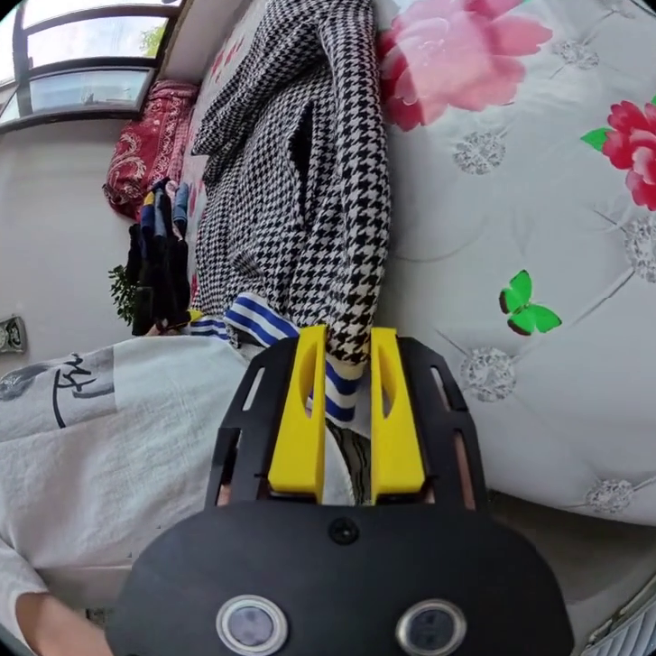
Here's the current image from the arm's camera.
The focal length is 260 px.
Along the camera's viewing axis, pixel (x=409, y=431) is 7.0 cm out.
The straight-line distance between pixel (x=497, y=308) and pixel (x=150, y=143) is 210.5 cm.
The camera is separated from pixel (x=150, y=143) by 122.1 cm.
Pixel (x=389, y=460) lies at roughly 6.3 cm from the camera.
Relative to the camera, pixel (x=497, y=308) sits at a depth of 8.7 cm.
